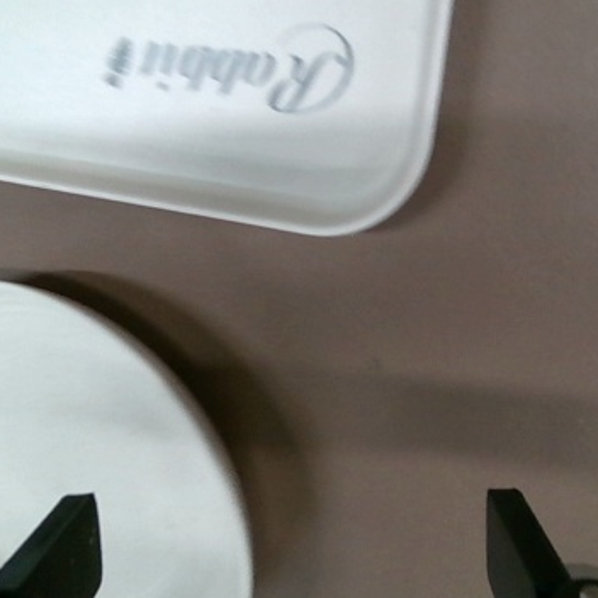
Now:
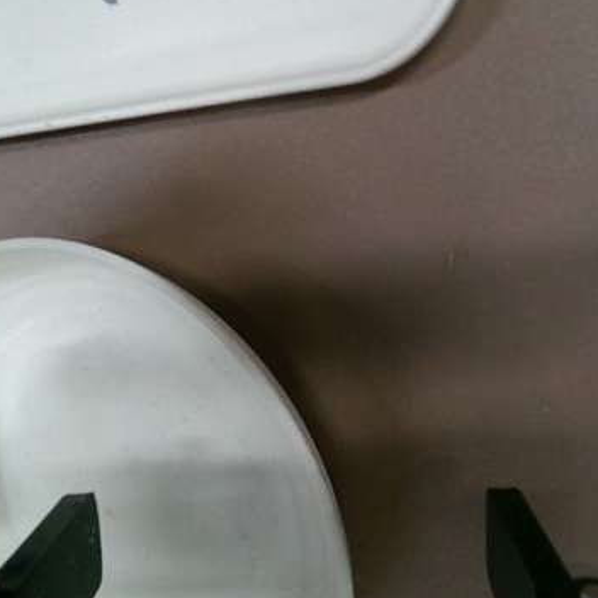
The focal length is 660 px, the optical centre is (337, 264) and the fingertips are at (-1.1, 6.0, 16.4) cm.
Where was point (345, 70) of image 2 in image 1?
[312, 218]
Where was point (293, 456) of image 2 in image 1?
[223, 484]
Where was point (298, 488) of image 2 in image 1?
[221, 502]
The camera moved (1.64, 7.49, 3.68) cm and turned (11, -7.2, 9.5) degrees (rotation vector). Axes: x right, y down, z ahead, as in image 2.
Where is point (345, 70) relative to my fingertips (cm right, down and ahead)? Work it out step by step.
Match in image 1: (312, 218)
Lens distortion: small
Corrected for the turn = (312, 218) rotated by (-11, 7.2, -9.5) degrees = (398, 343)
Shift in y = 343 - 70 = 273 px
Pixels from centre = 343 - 264 = 79 px
Depth = (focal length * move down - pixels from centre * move ahead) / shift = (660 * 7.49 - 79 * 3.68) / 273 = (4943.4 - 290.72) / 273 = 4652.68 / 273 = 17.0 cm
Right of the camera = (x - centre x) * depth / focal length = (345 - 337) * 17.0 / 660 = 0.2 cm
Down from the camera = (y - centre y) * depth / focal length = (70 - 264) * 17.0 / 660 = -5.0 cm
Offset = (right, down, depth) - fingertips = (0.2, -5.0, 17.0) - (-1.1, 6.0, 16.4) = (1.3, -11.0, 0.6) cm
Between the fingers? no
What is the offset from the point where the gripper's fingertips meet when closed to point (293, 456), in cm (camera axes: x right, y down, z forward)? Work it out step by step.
Match in image 1: (223, 484)
Lens distortion: small
Corrected for the turn = (223, 484) rotated by (-11, 7.2, -9.5) degrees = (352, 643)
Shift in y = 643 - 456 = 187 px
Pixels from centre = 643 - 264 = 379 px
Depth = (focal length * move down - pixels from centre * move ahead) / shift = (660 * 7.49 - 379 * 3.68) / 187 = (4943.4 - 1394.72) / 187 = 3548.68 / 187 = 19.0 cm
Right of the camera = (x - centre x) * depth / focal length = (293 - 337) * 19.0 / 660 = -1.3 cm
Down from the camera = (y - centre y) * depth / focal length = (456 - 264) * 19.0 / 660 = 5.5 cm
Offset = (right, down, depth) - fingertips = (-1.3, 5.5, 19.0) - (-1.1, 6.0, 16.4) = (-0.2, -0.5, 2.6) cm
Between the fingers? no
